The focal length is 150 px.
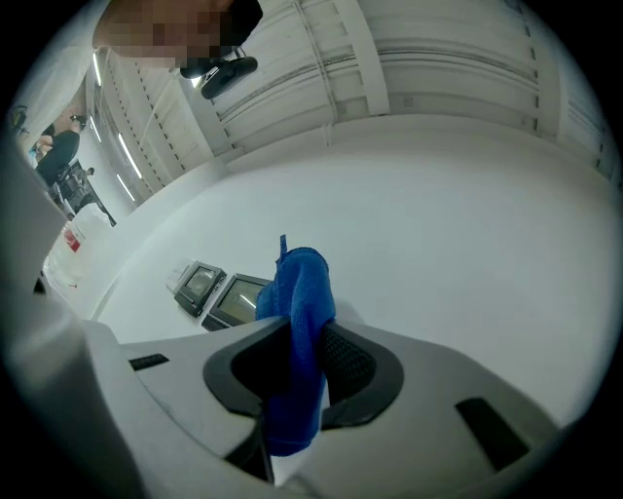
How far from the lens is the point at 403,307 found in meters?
0.117

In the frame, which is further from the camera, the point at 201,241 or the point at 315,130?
the point at 315,130

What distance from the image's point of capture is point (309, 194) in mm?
356

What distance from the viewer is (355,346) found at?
69mm

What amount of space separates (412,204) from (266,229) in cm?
27.9

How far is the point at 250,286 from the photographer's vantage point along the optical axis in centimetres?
18.3

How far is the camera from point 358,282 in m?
0.152

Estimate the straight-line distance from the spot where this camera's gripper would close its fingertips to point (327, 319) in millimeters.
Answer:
19

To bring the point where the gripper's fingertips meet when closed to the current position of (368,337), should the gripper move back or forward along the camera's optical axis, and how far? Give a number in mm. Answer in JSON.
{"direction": "back", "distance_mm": 30}

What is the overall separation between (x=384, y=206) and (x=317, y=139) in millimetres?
918

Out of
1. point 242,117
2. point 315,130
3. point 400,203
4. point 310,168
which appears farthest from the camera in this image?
point 242,117

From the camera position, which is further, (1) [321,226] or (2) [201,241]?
(2) [201,241]

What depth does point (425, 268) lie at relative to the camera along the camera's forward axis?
134 millimetres

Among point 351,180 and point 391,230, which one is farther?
point 351,180

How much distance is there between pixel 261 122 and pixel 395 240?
177.7 centimetres

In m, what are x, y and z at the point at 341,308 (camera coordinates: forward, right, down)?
(0.139, 0.029, 0.061)

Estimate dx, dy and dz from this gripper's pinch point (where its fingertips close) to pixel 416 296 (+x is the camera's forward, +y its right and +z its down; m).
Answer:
(0.013, 0.106, -0.005)

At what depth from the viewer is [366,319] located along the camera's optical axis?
0.123m

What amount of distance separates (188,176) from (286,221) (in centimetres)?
148.2

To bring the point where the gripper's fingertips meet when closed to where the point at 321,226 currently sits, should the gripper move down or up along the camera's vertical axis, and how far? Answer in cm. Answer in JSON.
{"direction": "up", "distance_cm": 8.7}

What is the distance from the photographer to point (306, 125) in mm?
1154

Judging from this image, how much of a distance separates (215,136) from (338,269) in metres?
2.078

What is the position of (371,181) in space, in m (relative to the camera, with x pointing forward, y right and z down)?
(0.316, 0.140, -0.154)

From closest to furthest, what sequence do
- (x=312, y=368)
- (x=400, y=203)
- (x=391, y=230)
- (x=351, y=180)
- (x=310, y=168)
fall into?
1. (x=312, y=368)
2. (x=391, y=230)
3. (x=400, y=203)
4. (x=351, y=180)
5. (x=310, y=168)

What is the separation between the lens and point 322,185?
1.226ft

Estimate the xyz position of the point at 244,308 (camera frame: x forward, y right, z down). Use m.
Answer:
(0.160, -0.081, 0.074)

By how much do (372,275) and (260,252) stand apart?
182 mm
